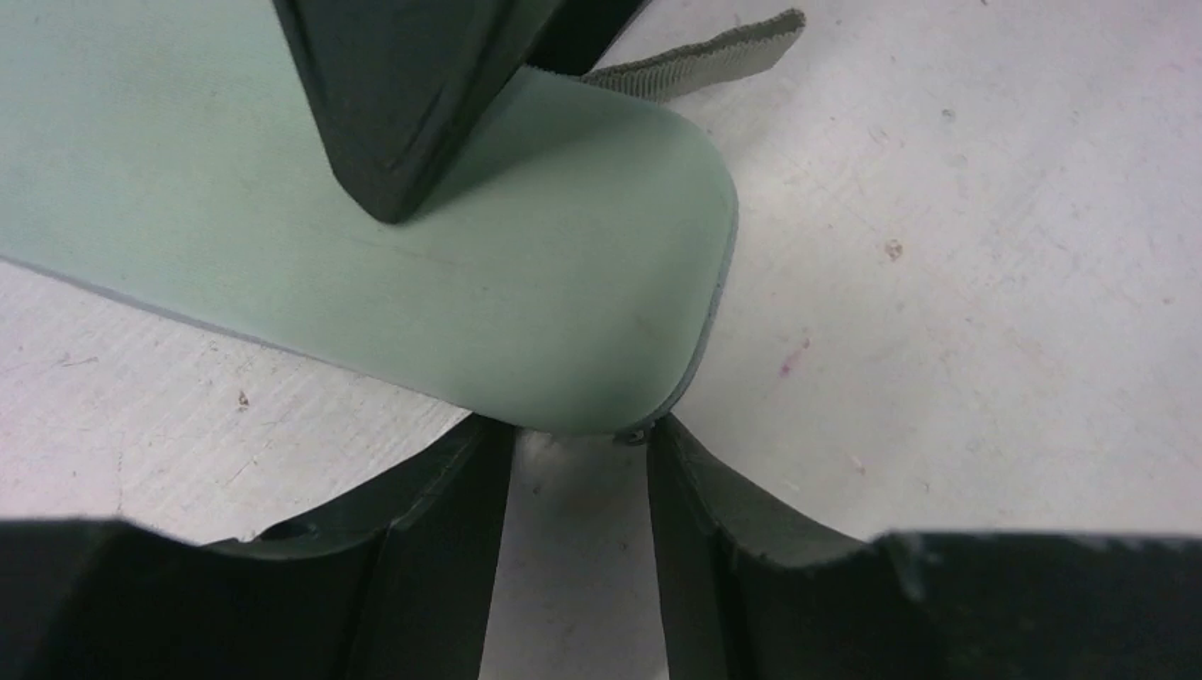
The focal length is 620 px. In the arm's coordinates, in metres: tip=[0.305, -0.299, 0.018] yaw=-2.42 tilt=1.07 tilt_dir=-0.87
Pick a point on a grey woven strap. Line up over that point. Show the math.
Grey woven strap: at (712, 63)
Where the gripper would land: (576, 417)
Gap right in the image ≈ 0.036 m
Gap up in the image ≈ 0.097 m
Image right, in the arm's axes = (cos(yaw), sin(yaw)) = (cos(-2.42), sin(-2.42)) = (-0.751, -0.661)
Image up, in the arm's axes = (-sin(yaw), cos(yaw)) = (0.661, -0.751)
Move = gap right × image right + gap up × image up = 0.036 × (-0.751, -0.661) + 0.097 × (0.661, -0.751) = (0.037, -0.097) m
Target = tip + move = (0.305, -0.299) + (0.037, -0.097) = (0.342, -0.396) m
Length of the move = √(0.037² + (-0.097)²) = 0.104 m
Already lined up (within 0.02 m)? 0.104 ≥ 0.02, so no
